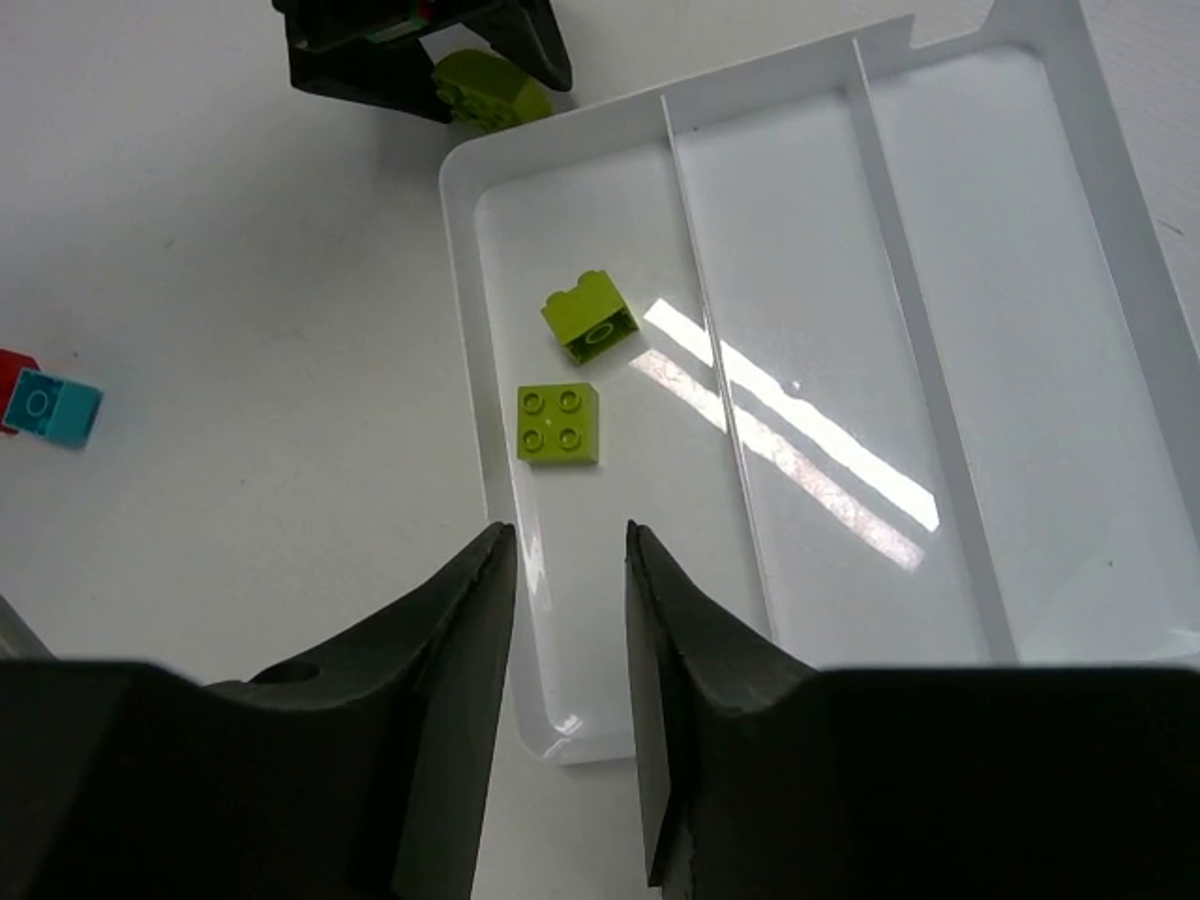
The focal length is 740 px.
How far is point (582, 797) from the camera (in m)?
0.306
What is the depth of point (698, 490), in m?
0.313
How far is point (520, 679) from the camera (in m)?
0.309
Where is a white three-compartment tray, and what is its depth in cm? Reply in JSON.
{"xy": [902, 398], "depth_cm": 30.0}
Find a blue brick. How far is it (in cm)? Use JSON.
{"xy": [51, 407], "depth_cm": 37.9}
